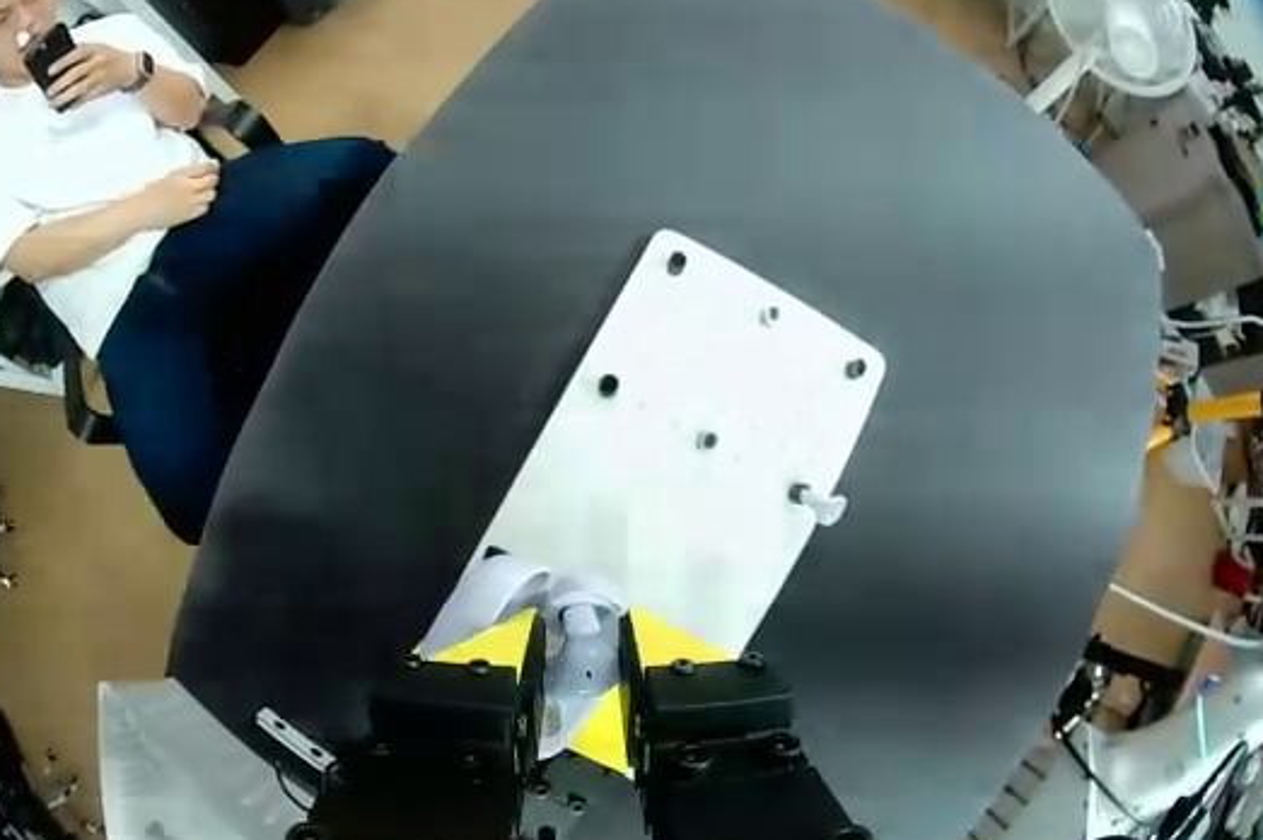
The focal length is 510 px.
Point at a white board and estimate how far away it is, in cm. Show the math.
Position in the image: (624, 496)
Edges: (566, 391), (816, 529)
Size in the image = √((816 - 566)² + (529 - 391)²) = 286 px
Real size ≈ 16.0 cm
Depth = focal length · real size / size in the image = 510 · 16.0 / 286 = 28.5 cm
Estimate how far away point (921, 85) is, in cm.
29.3
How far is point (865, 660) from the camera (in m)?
0.267
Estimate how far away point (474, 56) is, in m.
1.110
